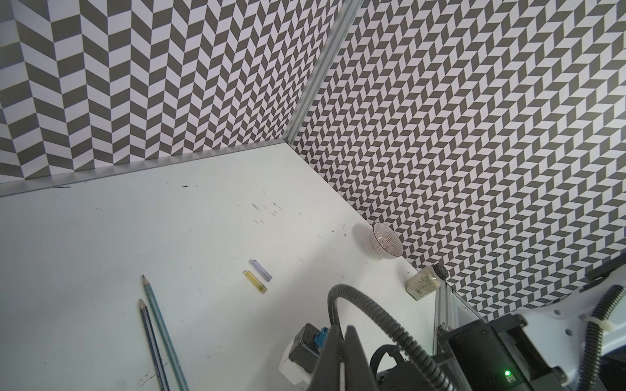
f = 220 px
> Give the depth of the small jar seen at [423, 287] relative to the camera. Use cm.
about 60.6 centimetres
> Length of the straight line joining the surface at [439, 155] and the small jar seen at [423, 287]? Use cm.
about 35.9 centimetres
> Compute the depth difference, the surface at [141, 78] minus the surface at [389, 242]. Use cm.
about -34.8 centimetres
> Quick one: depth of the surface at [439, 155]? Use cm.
about 64.5 centimetres
